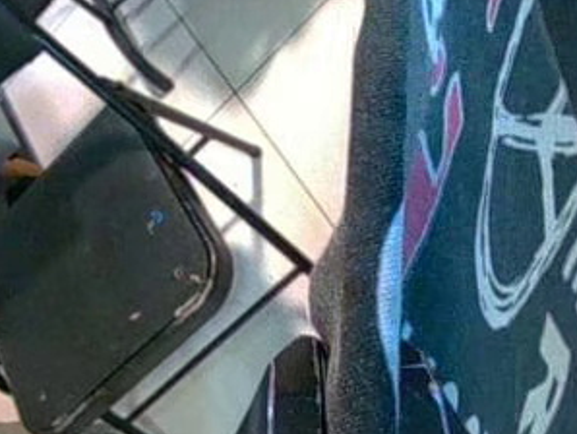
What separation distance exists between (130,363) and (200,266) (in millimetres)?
142

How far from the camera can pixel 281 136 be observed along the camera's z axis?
53.37 inches

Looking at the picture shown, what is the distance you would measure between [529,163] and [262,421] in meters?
0.107

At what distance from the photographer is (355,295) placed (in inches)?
3.06

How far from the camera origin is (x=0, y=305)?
41.50 inches

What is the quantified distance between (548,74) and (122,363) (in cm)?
80.7

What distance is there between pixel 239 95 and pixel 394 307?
4.511 feet

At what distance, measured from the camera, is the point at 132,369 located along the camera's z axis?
0.919m

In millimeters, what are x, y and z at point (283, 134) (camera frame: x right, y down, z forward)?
(-9, -140, 1355)

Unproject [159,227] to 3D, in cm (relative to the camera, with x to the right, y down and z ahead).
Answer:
(-15.8, 1.4, 95.5)

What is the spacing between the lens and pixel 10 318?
3.396 feet

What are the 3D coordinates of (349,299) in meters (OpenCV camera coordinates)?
(0.006, 0.008, 0.078)

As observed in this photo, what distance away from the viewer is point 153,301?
0.919 metres

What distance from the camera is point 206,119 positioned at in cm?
145.1

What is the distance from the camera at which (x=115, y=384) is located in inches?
36.37

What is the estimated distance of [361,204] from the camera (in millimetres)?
80

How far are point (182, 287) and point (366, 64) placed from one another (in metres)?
0.834

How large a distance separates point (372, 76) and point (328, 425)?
0.120ft
